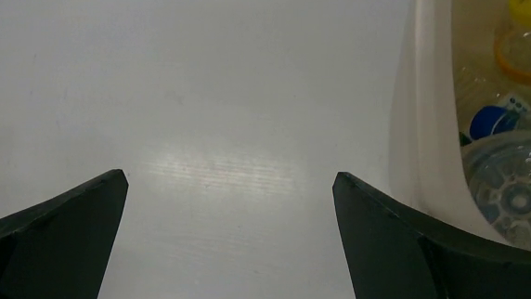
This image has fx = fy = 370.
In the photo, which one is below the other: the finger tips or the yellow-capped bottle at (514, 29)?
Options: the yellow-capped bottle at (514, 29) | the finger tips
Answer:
the finger tips
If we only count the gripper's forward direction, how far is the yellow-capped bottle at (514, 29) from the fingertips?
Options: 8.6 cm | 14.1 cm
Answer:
14.1 cm
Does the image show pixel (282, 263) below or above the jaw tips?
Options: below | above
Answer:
below
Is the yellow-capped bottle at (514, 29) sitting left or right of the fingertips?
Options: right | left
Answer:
right
